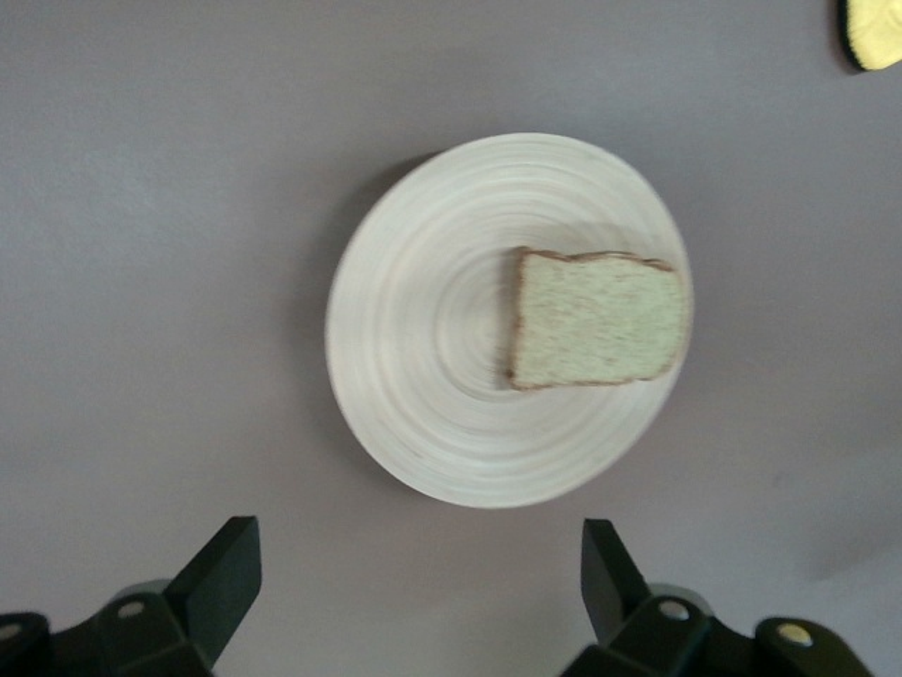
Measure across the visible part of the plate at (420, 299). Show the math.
Actual size ≈ 30.1 cm
Opposite edges: (508, 136), (508, 507)
Apparent size = 507 − 136 = 371 px
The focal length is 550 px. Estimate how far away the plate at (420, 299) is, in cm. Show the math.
Depth = focal length × actual size ÷ apparent size = 550 × 30.1 ÷ 371 = 44.6 cm
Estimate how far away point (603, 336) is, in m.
0.451
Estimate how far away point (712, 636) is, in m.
0.100
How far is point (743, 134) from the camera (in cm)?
48.5
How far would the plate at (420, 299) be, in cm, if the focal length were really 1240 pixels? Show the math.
Depth = focal length × actual size ÷ apparent size = 1240 × 30.1 ÷ 371 = 100.6 cm
